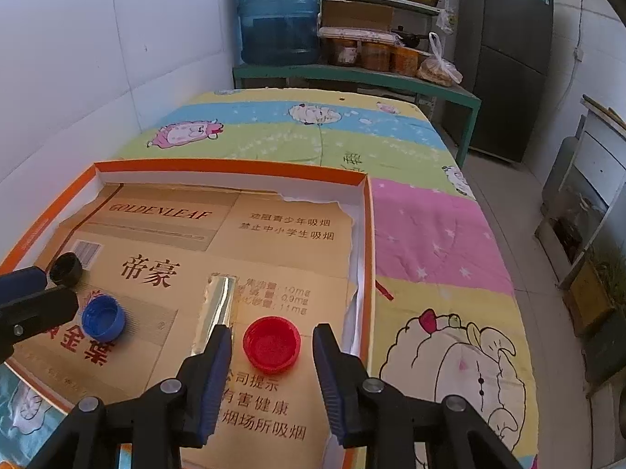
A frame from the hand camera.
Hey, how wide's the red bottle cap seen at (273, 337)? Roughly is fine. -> Approximately 3 centimeters.
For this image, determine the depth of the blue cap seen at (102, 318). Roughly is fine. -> Approximately 16 centimeters.
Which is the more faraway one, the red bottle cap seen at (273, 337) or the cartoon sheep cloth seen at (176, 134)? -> The cartoon sheep cloth.
